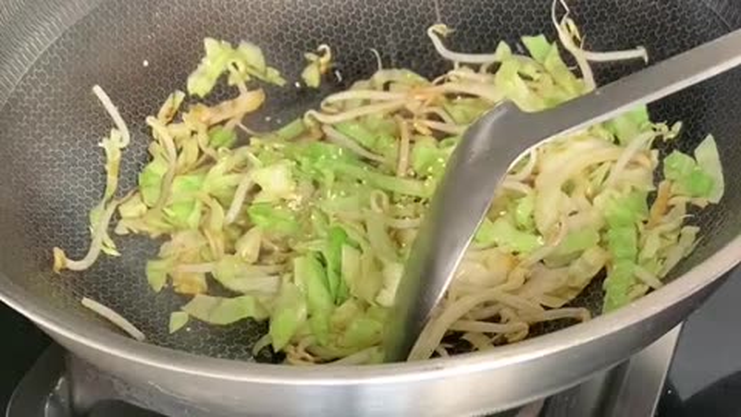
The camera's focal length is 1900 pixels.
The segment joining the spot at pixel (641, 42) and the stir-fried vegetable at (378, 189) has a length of 11.7 cm.
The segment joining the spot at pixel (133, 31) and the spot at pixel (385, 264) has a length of 13.8 cm.
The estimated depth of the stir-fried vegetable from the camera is 68.7 cm.
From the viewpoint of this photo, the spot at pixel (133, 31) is 71.0 cm away.
